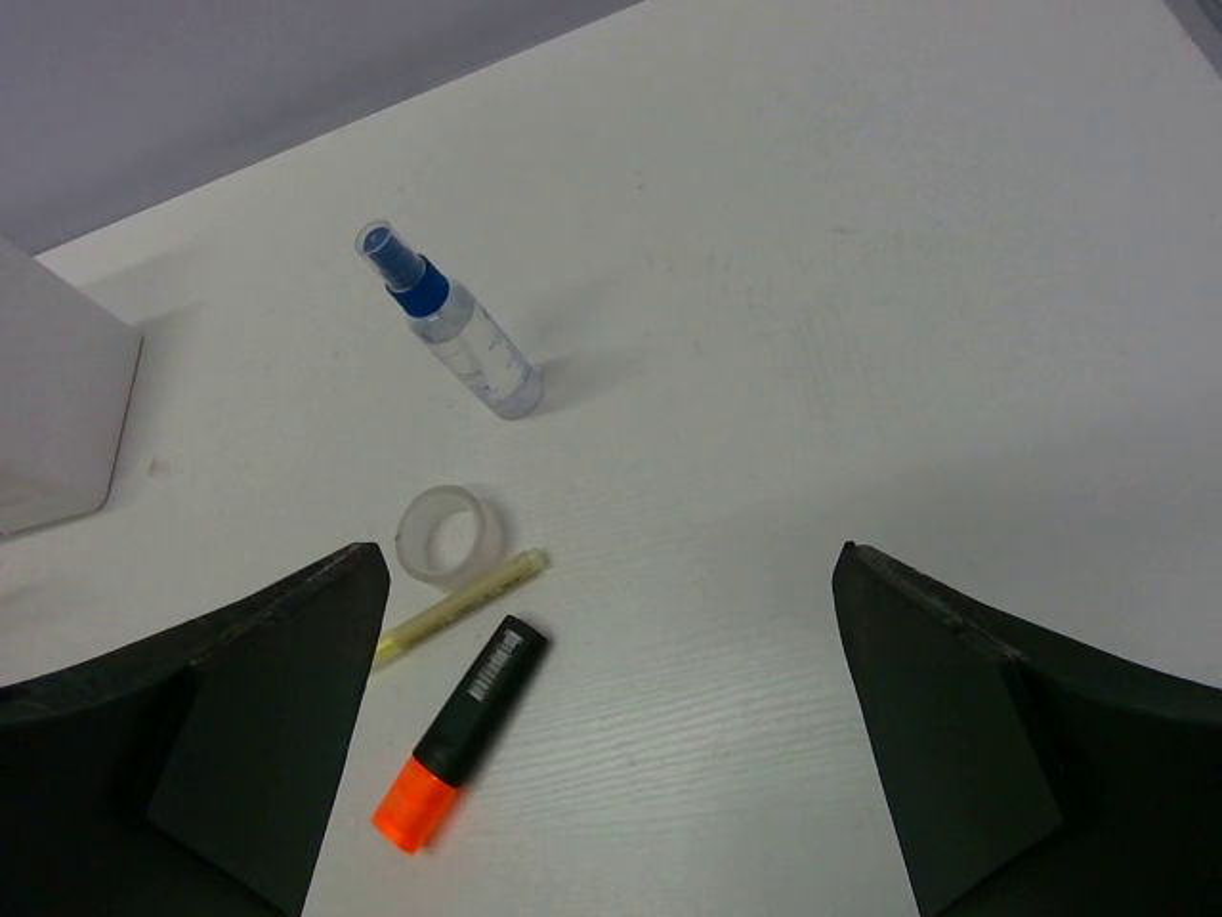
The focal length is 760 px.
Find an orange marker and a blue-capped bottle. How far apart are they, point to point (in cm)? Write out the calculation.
Orange marker: at (447, 755), depth ~ 31.7 cm
Blue-capped bottle: at (447, 316), depth ~ 32.5 cm
Gap in the image plane ~ 18.7 cm
Depth gap = 32.5 - 31.7 = 0.8 cm
Distance = sqrt(gap in the image plane**2 + depth gap**2) = sqrt(18.7**2 + 0.8**2) = 18.7 cm
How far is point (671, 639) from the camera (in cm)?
32.1
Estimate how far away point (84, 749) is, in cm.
6.7
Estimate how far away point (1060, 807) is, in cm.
7.2
